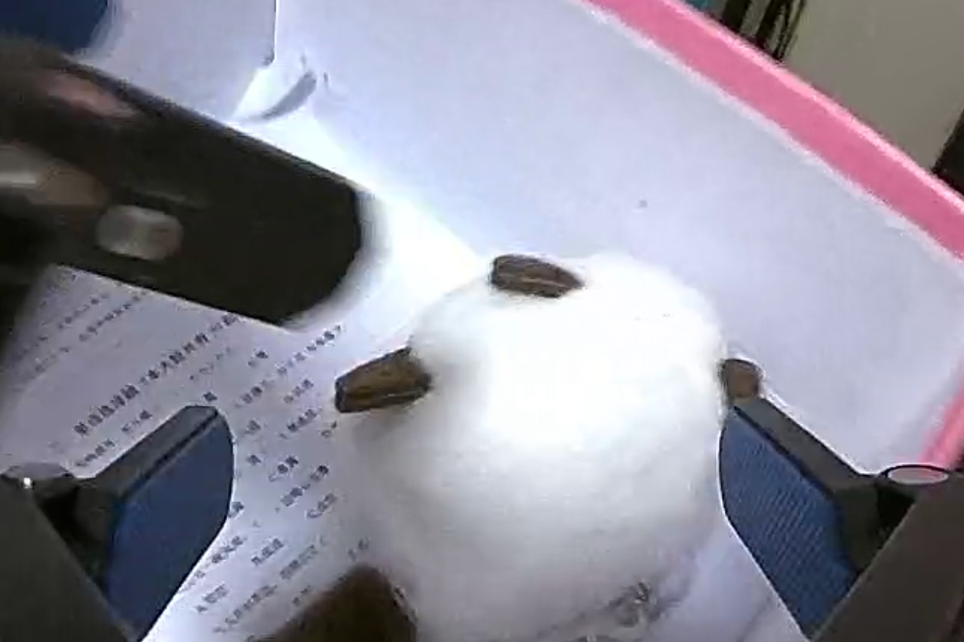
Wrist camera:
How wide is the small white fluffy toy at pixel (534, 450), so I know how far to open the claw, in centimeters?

7.4cm wide.

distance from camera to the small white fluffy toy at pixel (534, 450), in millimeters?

About 197mm from the camera.

